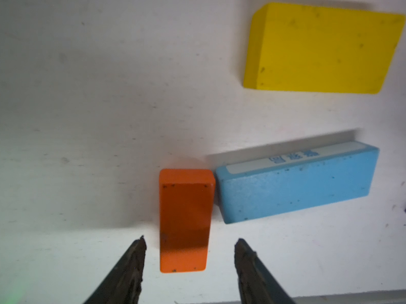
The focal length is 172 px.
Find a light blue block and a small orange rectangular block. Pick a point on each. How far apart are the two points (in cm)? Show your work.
Light blue block: pixel (294, 185), depth: about 9.6 cm
Small orange rectangular block: pixel (184, 220), depth: about 9.4 cm
Offset across the image: about 6.3 cm
Depth offset = 9.6 - 9.4 = 0.2 cm
Total distance = sqrt(offset across the image^2 + depth offset^2) = sqrt(6.3^2 + 0.2^2) = 6.3 cm
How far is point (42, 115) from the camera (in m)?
0.09
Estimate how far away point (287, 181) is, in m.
0.10
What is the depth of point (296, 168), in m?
0.09
